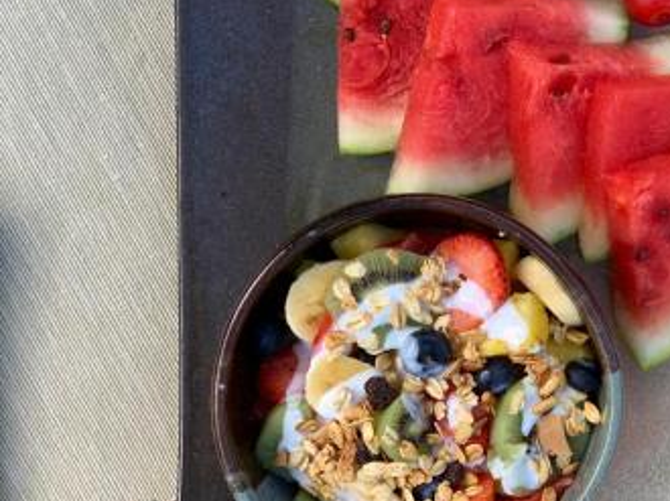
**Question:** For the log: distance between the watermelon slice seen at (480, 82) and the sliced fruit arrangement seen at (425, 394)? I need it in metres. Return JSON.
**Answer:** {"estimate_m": 0.126}

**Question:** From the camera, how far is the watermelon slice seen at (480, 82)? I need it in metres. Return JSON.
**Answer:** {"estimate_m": 0.659}

